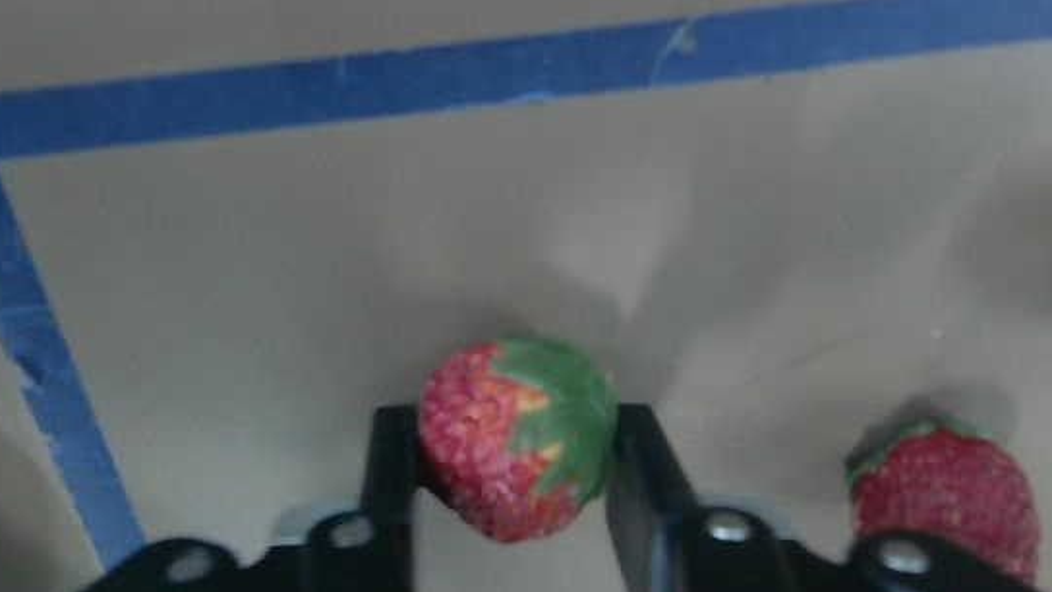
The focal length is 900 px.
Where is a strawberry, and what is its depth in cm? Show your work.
Position in the image: (519, 411)
Endpoints: (496, 340), (548, 532)
Size in the image = √((548 − 496)² + (532 − 340)²) = 199 px
Real size ≈ 3.0 cm
Depth = focal length × real size ÷ size in the image = 900 × 3.0 ÷ 199 = 13.6 cm
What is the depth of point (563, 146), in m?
0.129
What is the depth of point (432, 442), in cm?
13.9
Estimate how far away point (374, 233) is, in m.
0.134
